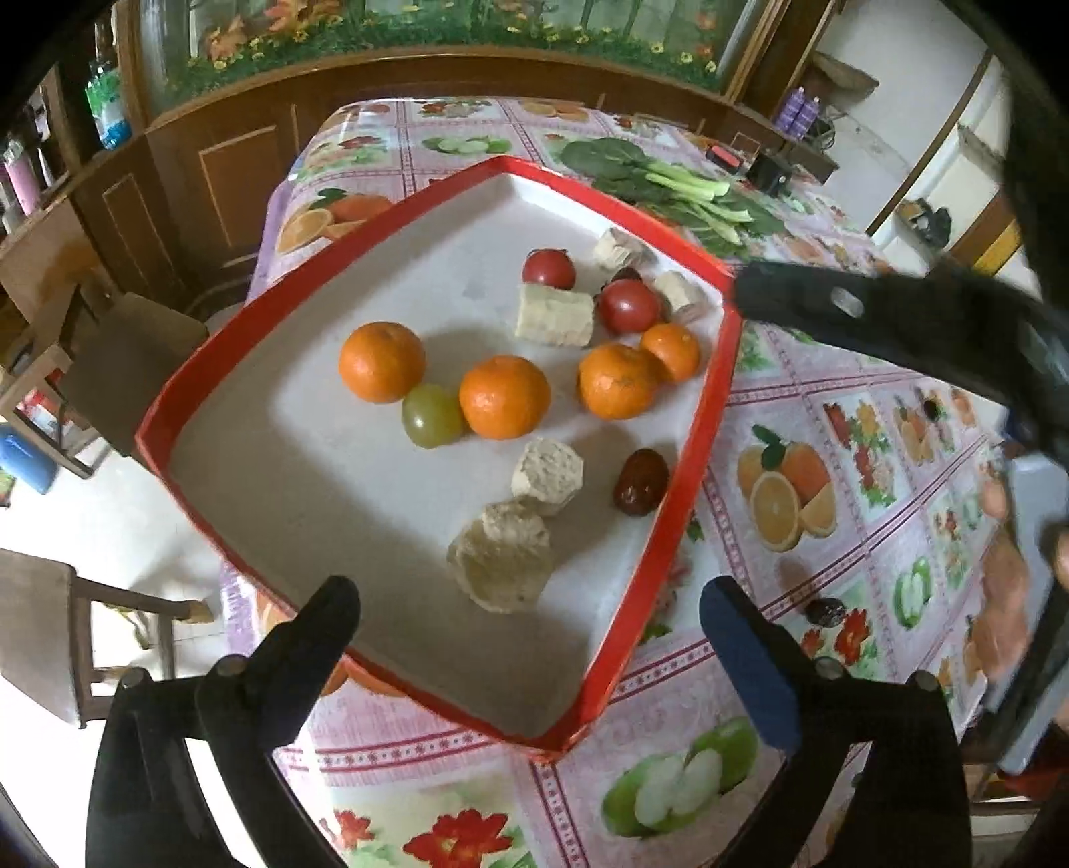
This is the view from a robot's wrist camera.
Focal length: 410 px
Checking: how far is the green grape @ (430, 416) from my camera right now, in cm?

14.9 centimetres.

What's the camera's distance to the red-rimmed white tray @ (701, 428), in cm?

18.0 centimetres.

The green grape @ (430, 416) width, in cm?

2.2 centimetres.

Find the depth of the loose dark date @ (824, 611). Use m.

0.167 metres.

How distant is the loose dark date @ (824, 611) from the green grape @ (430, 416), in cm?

21.9 centimetres.

